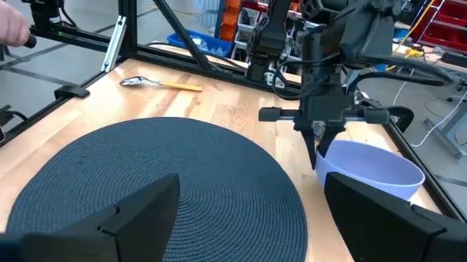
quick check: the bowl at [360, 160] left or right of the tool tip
Right.

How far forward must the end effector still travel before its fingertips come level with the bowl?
0.294 m.

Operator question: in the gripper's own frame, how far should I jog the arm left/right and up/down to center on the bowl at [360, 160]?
0.219 m to the right, 0.129 m down.

